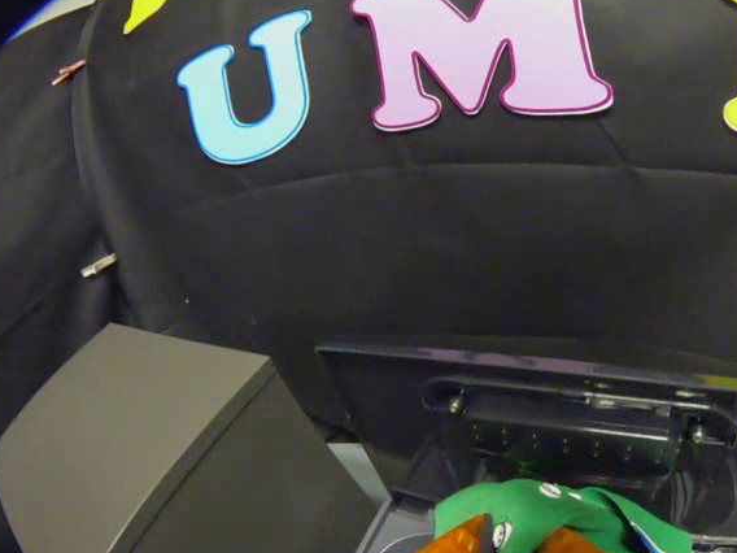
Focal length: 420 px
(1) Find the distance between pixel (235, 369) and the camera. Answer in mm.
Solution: 341
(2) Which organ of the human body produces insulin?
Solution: The pancreas
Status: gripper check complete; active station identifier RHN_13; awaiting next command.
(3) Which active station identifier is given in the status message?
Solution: RHN_13
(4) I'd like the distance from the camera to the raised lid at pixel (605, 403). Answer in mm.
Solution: 208
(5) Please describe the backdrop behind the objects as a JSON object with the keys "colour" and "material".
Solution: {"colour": "black", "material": "fabric"}
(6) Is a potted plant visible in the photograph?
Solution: No, there is not.
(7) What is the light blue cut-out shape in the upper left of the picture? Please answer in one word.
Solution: Letter
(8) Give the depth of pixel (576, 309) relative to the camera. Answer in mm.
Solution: 636
